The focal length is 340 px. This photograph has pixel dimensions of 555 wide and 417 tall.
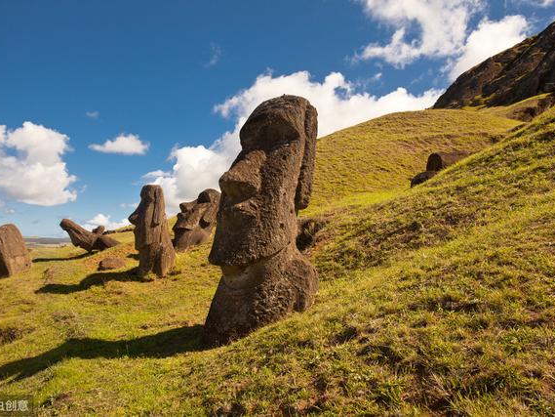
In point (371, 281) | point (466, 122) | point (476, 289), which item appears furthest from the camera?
point (466, 122)

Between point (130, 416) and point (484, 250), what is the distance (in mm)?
6983

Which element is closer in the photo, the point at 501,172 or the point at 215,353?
the point at 215,353

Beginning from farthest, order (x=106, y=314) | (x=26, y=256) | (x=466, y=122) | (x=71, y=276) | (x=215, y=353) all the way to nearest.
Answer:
(x=466, y=122) > (x=26, y=256) > (x=71, y=276) > (x=106, y=314) > (x=215, y=353)

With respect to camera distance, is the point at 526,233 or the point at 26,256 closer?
the point at 526,233

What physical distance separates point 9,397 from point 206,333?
11.5ft

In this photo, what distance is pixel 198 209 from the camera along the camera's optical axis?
22.2 m

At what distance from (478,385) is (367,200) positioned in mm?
17740

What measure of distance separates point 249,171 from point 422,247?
5.64m

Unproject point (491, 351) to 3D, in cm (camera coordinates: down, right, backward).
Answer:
(161, 242, -381)

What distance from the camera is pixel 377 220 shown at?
44.1ft

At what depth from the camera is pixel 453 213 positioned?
36.1 ft

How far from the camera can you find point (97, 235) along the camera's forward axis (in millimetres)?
24208

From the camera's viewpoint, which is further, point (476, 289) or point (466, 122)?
point (466, 122)

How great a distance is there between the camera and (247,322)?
7.38m

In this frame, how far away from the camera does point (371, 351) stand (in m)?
4.62

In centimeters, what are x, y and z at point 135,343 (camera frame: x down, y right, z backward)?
(323, -341, -834)

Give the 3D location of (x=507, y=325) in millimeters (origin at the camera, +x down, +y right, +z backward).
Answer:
(1487, 2928, -4276)

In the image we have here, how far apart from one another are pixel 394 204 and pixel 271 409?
1191 centimetres

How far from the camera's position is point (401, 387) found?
12.4 feet

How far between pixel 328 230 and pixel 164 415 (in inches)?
440

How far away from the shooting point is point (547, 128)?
14.6 metres

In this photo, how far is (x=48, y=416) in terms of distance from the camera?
17.2 ft
